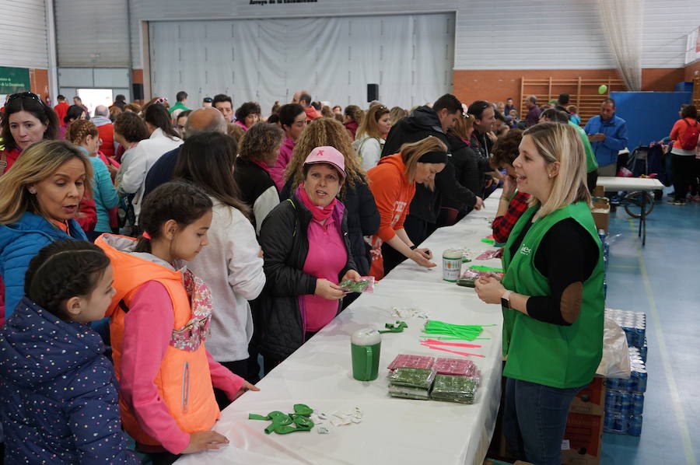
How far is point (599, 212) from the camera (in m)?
5.914
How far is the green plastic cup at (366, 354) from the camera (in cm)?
196.6
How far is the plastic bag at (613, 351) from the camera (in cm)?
285.9
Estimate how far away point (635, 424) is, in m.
3.230
